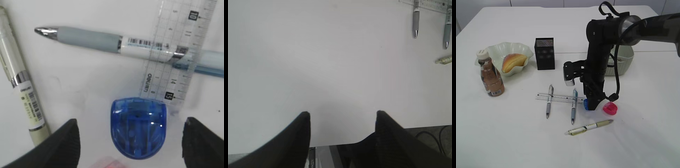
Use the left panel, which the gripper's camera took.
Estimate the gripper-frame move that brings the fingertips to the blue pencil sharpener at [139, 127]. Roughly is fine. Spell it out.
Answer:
Right: one centimetre, down: one centimetre, forward: one centimetre
